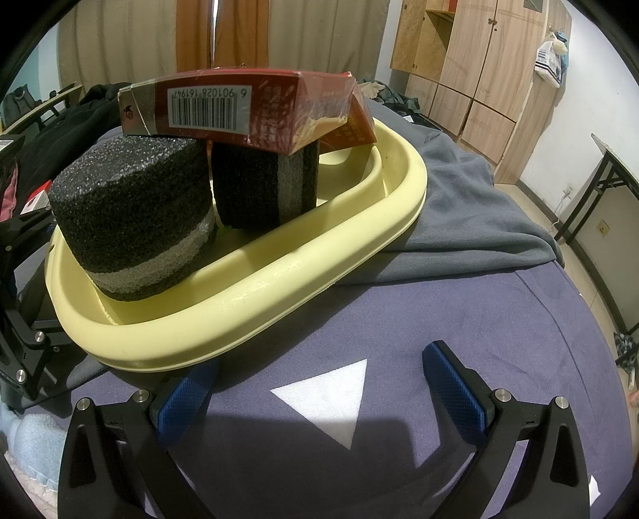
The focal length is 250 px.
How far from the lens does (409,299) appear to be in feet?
0.43

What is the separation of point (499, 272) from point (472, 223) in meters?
0.04

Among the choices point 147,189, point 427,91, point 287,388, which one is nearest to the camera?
point 147,189

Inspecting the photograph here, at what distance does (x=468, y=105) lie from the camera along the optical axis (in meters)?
0.92

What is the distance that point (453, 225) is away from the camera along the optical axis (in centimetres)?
15.4

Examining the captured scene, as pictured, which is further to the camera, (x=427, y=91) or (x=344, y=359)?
(x=427, y=91)

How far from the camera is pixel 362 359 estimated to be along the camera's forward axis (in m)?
0.11

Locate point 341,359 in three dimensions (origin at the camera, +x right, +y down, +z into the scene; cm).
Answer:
(1.4, 3.9, 10.9)

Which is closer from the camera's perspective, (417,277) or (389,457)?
(389,457)

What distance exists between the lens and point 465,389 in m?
0.07

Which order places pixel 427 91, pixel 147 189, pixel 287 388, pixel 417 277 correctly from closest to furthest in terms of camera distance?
pixel 147 189, pixel 287 388, pixel 417 277, pixel 427 91

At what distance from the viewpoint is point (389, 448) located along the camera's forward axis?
84 mm

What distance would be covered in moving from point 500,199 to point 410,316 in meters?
0.17

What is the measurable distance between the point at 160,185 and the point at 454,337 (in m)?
0.15

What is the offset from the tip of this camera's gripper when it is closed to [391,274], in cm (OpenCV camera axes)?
(4.3, -3.6, 0.2)

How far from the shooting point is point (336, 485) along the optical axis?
2.91 inches

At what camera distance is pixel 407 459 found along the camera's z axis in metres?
0.08

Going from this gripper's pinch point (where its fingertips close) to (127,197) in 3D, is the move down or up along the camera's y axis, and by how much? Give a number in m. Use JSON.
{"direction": "up", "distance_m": 0.061}

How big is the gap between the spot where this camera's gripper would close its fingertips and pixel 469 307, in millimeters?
98

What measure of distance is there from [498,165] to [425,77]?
0.72m

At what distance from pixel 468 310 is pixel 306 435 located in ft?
0.38

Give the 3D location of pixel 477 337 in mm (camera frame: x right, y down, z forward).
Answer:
(96, 37, 117)

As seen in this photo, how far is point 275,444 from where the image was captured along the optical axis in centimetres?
8.4

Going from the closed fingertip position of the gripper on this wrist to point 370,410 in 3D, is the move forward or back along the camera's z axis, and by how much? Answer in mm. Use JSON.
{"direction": "back", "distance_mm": 34}

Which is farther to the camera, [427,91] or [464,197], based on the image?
[427,91]

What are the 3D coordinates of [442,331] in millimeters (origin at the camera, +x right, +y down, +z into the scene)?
(71, 31, 119)
